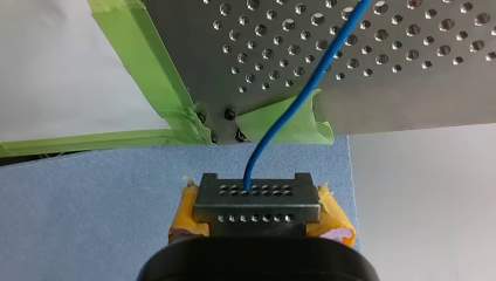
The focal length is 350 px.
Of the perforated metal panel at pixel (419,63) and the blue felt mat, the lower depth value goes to the perforated metal panel.
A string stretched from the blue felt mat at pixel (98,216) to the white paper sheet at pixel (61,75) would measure 0.224 m.
